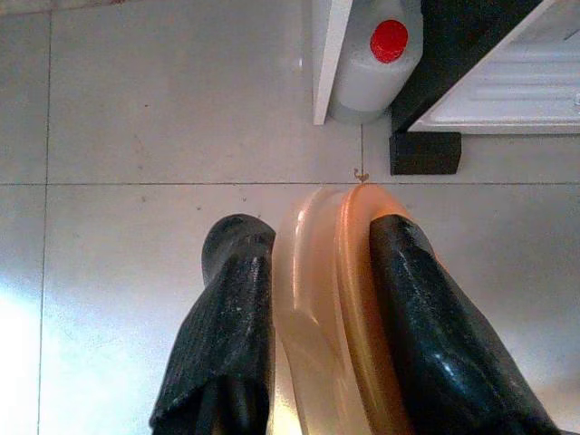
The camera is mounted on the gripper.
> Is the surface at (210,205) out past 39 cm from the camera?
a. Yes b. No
a
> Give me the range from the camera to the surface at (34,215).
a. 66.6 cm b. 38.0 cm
a
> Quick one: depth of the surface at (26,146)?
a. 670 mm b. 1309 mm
a
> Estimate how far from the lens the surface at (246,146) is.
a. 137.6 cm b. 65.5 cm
b
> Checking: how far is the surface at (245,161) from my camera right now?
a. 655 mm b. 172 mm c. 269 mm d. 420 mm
a
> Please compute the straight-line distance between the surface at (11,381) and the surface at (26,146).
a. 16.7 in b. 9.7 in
a
